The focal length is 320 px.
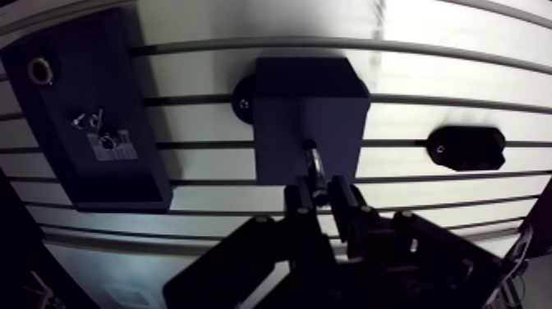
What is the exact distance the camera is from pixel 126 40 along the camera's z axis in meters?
0.23

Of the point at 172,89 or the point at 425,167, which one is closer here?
the point at 172,89

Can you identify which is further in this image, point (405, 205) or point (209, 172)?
point (405, 205)

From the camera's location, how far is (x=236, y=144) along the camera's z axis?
1.006 feet

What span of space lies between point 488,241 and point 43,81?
2.020 ft

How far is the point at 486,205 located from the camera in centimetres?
35.7

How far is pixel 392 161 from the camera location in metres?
0.31

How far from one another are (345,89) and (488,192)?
298 millimetres

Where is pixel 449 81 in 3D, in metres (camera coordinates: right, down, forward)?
(0.171, -0.070, 0.248)

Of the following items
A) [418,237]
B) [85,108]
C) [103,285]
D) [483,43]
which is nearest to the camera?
[418,237]

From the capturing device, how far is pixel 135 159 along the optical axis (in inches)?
12.17

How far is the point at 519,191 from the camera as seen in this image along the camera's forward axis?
34.0cm

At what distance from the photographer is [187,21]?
226 millimetres

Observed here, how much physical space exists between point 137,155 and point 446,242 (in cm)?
28.3

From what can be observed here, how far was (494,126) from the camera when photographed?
277 millimetres

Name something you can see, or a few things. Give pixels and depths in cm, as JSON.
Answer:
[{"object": "slotted counter", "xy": [460, 81], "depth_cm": 24.8}, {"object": "flat dark rectangular plate", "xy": [81, 123], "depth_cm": 27.7}, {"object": "dark cube-shaped block", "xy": [308, 99], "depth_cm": 19.1}]

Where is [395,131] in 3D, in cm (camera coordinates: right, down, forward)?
(12.7, -2.5, 28.7)

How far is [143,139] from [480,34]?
0.32 metres
